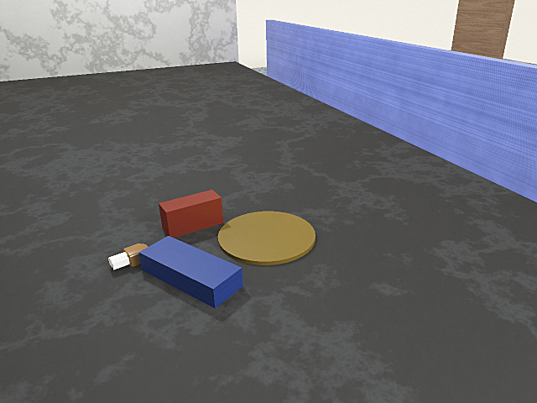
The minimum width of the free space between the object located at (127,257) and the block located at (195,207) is 32 millimeters.
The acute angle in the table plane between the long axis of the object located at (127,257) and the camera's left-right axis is 36°.
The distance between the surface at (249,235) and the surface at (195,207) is 62 millimeters.
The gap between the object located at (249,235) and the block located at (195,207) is 7 millimeters.
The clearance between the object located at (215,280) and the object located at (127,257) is 5 millimeters.
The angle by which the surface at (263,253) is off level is 0°.
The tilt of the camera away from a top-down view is 63°.
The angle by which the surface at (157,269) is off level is 90°.
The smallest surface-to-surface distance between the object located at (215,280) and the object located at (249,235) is 26 millimeters.
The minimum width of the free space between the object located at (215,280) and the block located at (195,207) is 27 millimeters.
